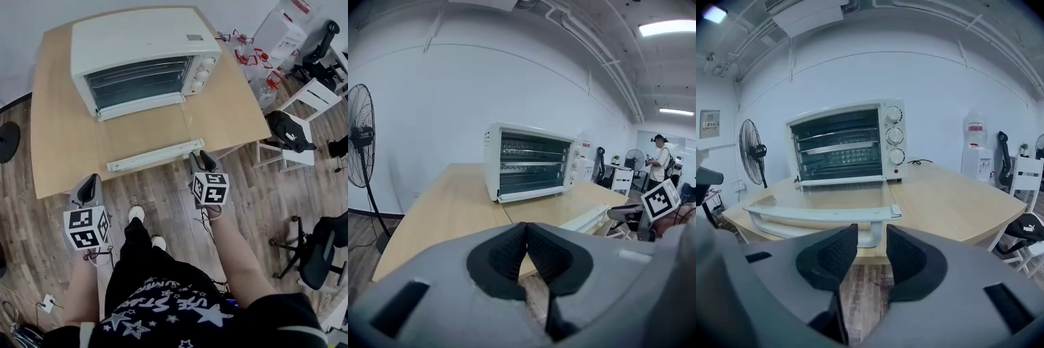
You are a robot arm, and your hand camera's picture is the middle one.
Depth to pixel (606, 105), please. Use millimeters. The depth is 1778 millimeters.
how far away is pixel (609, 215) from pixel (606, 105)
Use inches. roughly 115.1 inches
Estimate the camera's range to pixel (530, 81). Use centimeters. Approximately 106.3 centimeters.
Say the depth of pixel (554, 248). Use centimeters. It's about 6.6 centimeters away.
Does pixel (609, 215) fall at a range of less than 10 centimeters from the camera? no
